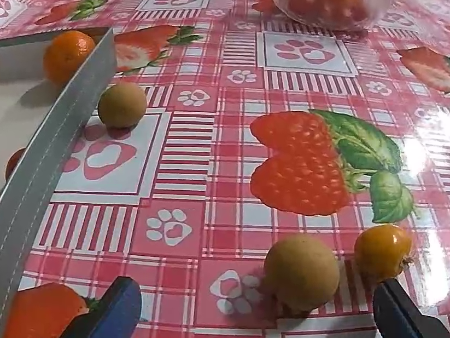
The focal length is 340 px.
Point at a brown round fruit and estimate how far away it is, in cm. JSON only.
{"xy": [303, 276], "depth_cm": 10.8}
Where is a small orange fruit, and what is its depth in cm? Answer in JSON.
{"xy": [382, 247], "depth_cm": 11.9}
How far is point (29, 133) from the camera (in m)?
0.171
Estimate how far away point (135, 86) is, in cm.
17.4
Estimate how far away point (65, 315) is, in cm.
11.0
